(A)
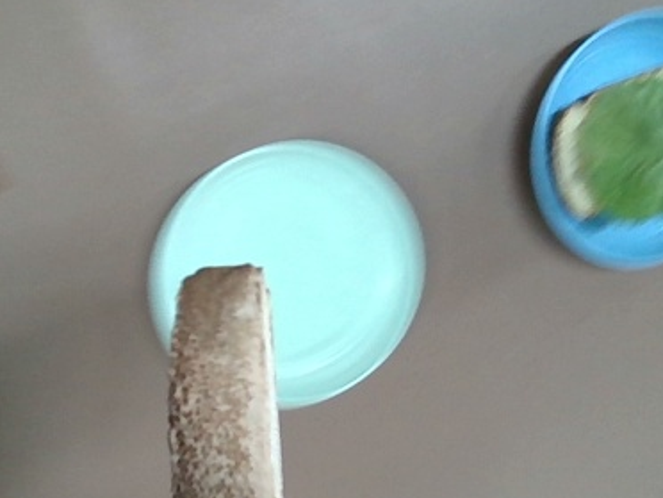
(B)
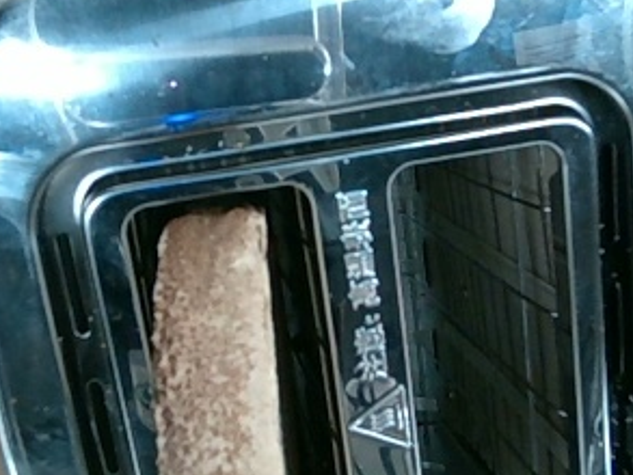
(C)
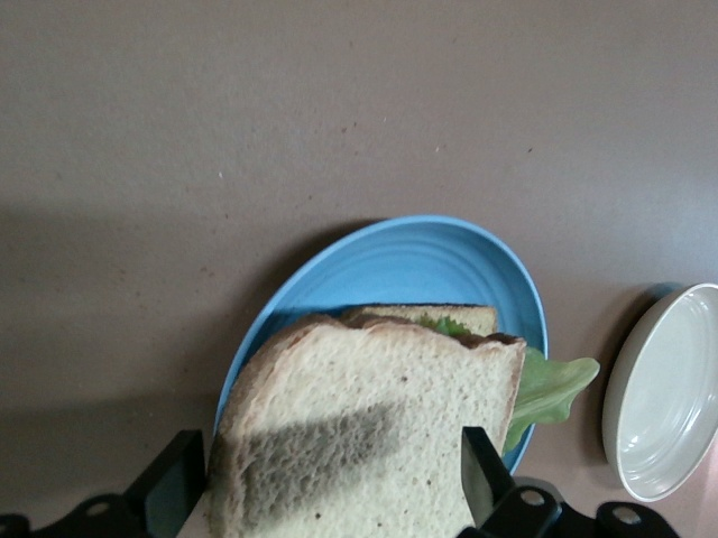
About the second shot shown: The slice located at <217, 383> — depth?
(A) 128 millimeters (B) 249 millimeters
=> (A)
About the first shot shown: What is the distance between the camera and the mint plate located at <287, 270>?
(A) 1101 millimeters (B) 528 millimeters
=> (B)
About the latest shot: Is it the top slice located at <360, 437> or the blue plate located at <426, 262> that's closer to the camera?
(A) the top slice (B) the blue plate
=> (A)
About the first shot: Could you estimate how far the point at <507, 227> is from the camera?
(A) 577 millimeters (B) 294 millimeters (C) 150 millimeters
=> (A)
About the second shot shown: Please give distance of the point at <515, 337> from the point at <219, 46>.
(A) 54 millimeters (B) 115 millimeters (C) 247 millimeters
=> (B)
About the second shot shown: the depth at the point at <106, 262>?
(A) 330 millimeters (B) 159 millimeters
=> (B)
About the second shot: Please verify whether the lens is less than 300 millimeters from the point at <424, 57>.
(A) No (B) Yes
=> (B)
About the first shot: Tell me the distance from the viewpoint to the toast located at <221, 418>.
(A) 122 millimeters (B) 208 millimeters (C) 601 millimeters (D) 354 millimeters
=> (A)
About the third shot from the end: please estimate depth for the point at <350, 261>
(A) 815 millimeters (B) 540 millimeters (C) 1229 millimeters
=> (B)
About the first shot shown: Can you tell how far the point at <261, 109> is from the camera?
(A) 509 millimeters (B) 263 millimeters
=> (A)
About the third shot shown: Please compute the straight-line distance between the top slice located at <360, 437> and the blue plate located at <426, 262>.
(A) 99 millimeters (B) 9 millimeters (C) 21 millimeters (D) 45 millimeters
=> (A)
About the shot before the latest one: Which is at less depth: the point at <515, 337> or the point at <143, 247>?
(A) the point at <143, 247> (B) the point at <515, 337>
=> (A)
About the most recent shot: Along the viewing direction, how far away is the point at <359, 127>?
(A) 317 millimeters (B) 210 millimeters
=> (B)
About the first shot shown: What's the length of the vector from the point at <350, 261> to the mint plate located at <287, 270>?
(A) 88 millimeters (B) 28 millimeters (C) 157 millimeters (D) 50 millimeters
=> (D)
